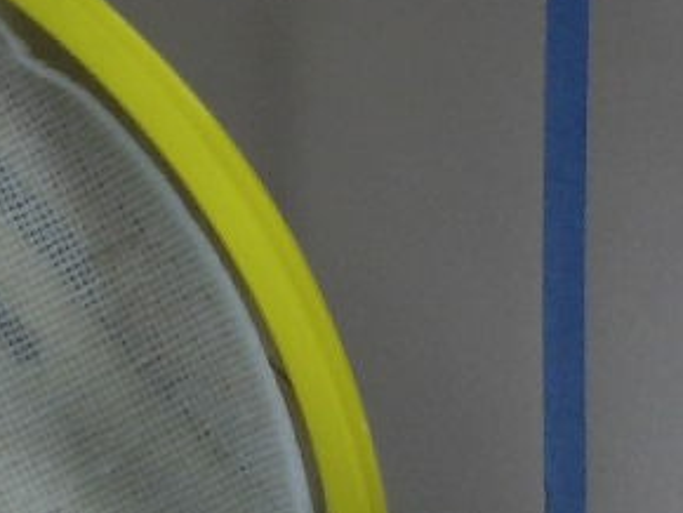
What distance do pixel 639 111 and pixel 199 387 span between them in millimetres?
130

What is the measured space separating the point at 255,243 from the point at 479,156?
121 mm

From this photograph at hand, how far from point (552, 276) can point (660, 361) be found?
33 millimetres

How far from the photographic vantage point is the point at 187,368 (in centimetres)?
18.2

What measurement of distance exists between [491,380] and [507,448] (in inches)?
0.65

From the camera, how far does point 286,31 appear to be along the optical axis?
24.4 cm

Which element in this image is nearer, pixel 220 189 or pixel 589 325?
pixel 220 189

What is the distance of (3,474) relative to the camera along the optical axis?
0.192 meters

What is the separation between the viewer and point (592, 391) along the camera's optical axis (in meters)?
0.259

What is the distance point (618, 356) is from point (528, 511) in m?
0.042

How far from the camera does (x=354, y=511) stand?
14.3cm

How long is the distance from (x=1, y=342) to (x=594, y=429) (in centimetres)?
14.0

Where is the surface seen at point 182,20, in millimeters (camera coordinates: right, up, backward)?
(-36, 54, -242)

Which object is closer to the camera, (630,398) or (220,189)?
(220,189)

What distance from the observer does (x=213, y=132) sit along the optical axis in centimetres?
13.9

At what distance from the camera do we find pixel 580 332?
258 millimetres

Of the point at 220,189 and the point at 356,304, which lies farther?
the point at 356,304

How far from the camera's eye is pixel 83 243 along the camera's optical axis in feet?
0.593

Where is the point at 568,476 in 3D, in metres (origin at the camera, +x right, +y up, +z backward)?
(0.053, -0.051, -0.261)

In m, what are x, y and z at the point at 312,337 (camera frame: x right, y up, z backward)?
(-0.004, -0.011, -0.143)

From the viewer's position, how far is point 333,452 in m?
0.144
